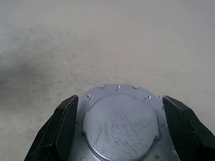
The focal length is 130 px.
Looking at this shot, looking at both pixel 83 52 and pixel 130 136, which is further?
pixel 83 52

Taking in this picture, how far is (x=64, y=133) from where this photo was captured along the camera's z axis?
0.239 ft

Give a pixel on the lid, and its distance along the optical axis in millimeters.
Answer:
(120, 125), 93 millimeters

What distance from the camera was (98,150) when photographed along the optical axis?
0.083 metres

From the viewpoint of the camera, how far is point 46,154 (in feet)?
0.197

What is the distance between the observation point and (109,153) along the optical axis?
8.1 centimetres

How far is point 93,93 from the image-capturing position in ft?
0.388

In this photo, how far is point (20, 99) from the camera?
12.9 cm

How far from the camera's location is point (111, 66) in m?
0.162

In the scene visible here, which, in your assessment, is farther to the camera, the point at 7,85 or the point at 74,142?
the point at 7,85

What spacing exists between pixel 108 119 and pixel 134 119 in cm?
1.9

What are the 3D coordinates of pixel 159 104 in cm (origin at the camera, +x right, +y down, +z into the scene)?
(4.4, 2.0, 11.0)

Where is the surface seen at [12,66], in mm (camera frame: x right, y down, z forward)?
(-116, -18, 163)

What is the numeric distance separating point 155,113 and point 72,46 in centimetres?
14.2

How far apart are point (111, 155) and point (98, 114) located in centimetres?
3.0

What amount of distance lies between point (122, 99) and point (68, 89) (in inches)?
2.41

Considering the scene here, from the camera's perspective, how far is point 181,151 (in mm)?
74

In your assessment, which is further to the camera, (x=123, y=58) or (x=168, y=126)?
(x=123, y=58)
